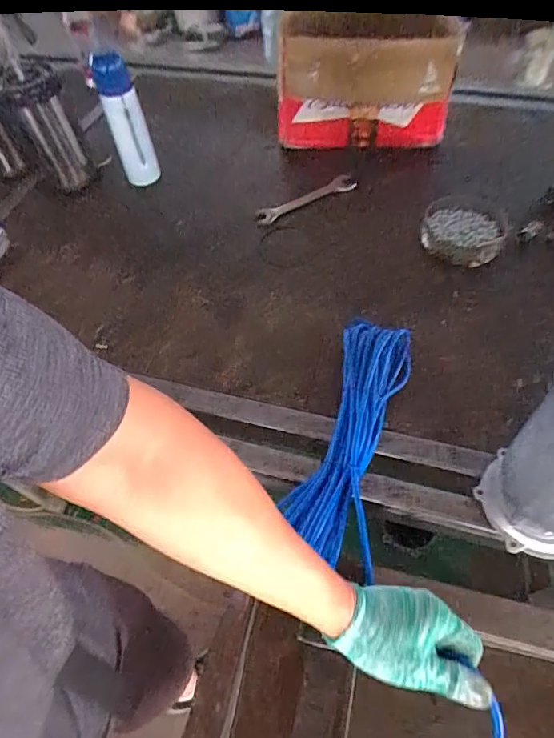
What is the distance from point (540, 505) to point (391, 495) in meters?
0.174

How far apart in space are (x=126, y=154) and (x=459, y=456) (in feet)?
2.803

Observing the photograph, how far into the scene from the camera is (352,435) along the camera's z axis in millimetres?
607

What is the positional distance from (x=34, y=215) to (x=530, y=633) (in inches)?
49.53

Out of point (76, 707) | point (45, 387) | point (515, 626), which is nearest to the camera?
point (45, 387)

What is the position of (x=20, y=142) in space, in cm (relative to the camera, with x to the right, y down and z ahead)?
(-53.8, -47.4, 97.6)

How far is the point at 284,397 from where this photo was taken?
674 millimetres

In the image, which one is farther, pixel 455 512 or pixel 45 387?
pixel 455 512

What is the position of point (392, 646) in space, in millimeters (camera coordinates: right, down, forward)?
(97, 234, 392)

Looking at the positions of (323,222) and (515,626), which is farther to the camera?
(323,222)

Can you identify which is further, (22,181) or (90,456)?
(22,181)

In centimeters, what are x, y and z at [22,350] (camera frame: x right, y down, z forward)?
(-14.0, -1.0, 25.5)

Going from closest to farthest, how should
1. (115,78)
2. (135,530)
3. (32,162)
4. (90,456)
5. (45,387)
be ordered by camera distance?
(45,387) → (90,456) → (135,530) → (115,78) → (32,162)

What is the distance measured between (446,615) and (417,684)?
2.40 inches

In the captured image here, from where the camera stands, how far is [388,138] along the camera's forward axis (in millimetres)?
1063

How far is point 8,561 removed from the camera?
0.266 m

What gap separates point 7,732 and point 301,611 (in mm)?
219

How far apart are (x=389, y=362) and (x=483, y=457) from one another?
0.174 meters

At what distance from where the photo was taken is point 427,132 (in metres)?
1.023

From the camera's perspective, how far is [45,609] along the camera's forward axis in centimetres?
29.2

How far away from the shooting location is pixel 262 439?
2.122 ft

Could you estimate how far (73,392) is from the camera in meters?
0.279

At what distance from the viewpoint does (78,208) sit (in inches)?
42.15
